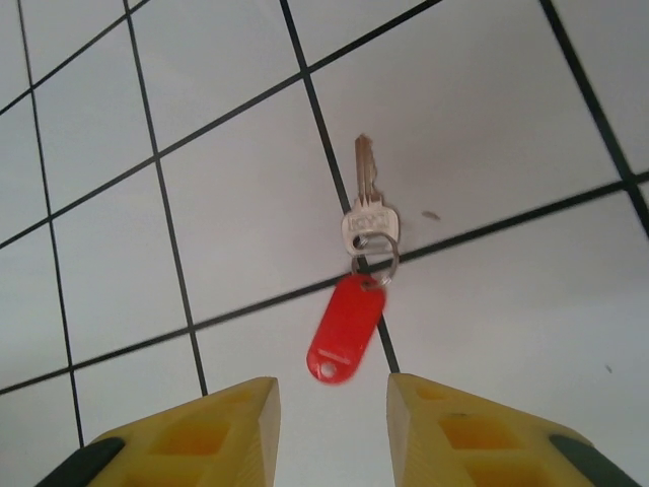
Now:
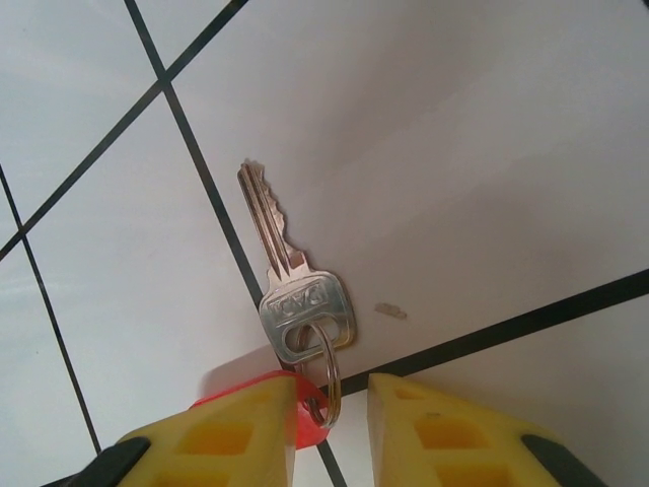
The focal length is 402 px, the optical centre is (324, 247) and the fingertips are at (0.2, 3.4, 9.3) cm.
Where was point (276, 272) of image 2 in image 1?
[361, 201]
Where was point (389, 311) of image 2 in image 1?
[429, 216]
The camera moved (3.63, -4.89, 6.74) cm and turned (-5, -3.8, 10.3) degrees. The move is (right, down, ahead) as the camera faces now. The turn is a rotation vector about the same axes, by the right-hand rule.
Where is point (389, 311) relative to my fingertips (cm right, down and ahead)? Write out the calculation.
Match in image 1: (429, 216)
Lens distortion: small
Without the rotation = (429, 216) rotated by (5, 3.8, -10.3) degrees = (449, 158)
Parallax in y = 158 − 311 = -153 px
Pixels from centre = 158 − 247 = -89 px
Depth = (focal length × move down − pixels from centre × move ahead) / parallax = (402 × (-4.89) − (-89) × 6.74) / (-153) = (-1965.78 − (-599.86)) / (-153) = -1365.92 / (-153) = 8.9 cm
Right of the camera = (x − centre x) × depth / focal length = (389 − 324) × 8.9 / 402 = 1.4 cm
Down from the camera = (y − centre y) × depth / focal length = (311 − 247) × 8.9 / 402 = 1.4 cm
From the fingertips = (right, down, depth) − fingertips = (1.4, 1.4, 8.9) − (0.2, 3.4, 9.3) = (1.2, -2.0, -0.4) cm
Between the fingers? no
